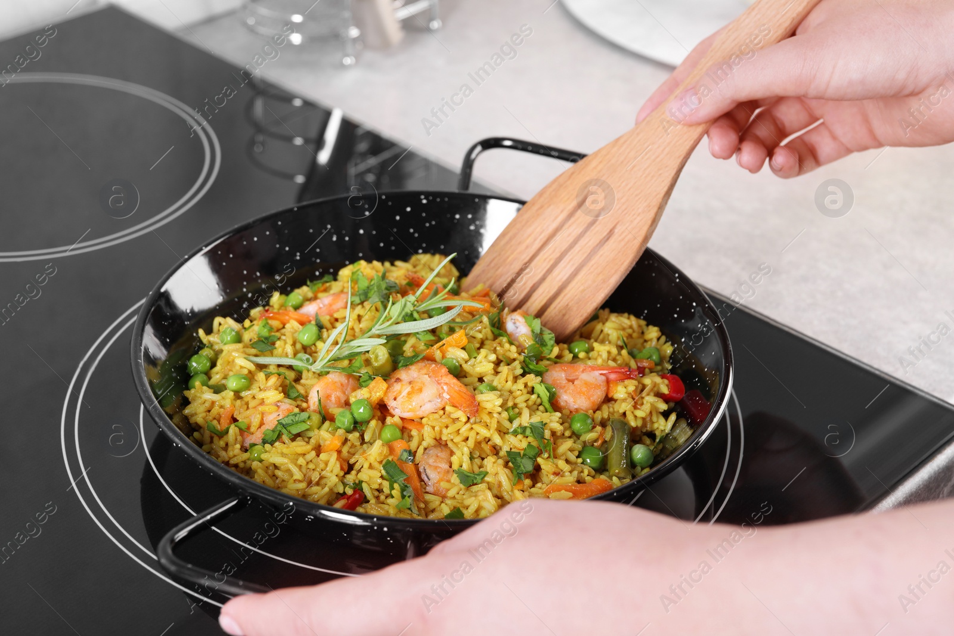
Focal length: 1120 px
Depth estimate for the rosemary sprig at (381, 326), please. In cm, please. 49.3 cm
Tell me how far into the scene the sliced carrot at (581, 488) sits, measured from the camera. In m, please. 0.441 m
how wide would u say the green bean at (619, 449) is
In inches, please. 0.4 in
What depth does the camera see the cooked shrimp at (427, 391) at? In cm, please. 46.4 cm
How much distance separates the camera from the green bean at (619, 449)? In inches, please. 18.4 in
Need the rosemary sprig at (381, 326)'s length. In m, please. 0.103 m
